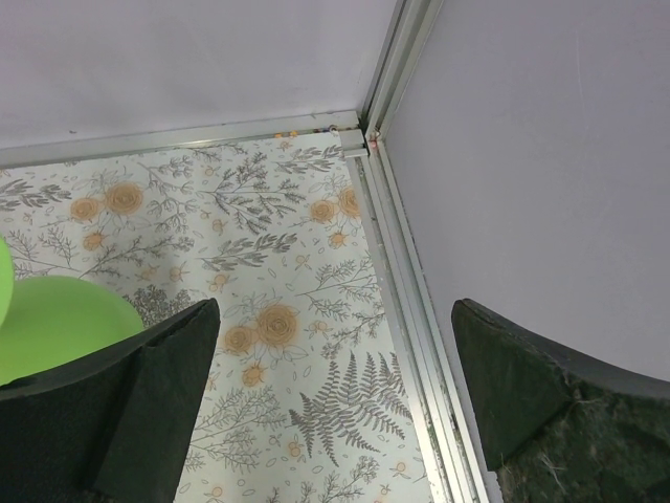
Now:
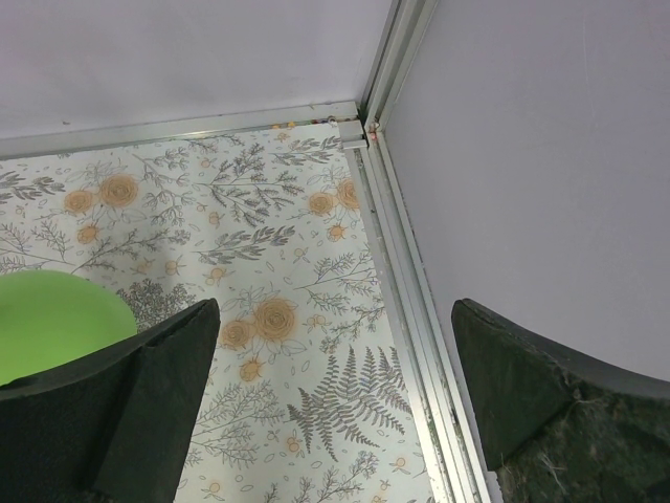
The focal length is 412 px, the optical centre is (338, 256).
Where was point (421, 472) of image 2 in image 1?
[421, 476]
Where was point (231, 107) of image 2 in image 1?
[235, 116]
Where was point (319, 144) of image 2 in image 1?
[321, 152]
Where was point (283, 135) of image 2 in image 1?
[285, 144]
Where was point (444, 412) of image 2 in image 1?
[444, 418]
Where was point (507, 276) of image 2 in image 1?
[505, 283]
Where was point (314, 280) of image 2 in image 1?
[316, 286]
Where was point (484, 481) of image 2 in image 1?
[483, 487]
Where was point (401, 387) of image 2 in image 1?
[401, 392]
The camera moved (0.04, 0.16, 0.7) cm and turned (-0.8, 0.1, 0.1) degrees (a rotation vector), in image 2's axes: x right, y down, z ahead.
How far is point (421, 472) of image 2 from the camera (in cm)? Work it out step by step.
In image 1: (421, 476)
Lens distortion: small
With the camera's turn undone = (421, 476) rotated by (0.8, -0.1, -0.1) degrees = (420, 468)
Parallax in y = 468 - 472 = -4 px, too small to triangulate
Estimated depth ~ 40.1 cm
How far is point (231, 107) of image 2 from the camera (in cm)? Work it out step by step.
In image 1: (235, 116)
Lens distortion: small
With the camera's turn undone = (235, 116) rotated by (0.8, -0.1, -0.1) degrees = (233, 110)
Parallax in y = 110 - 107 = 3 px, too small to triangulate
Estimated depth ~ 49.6 cm
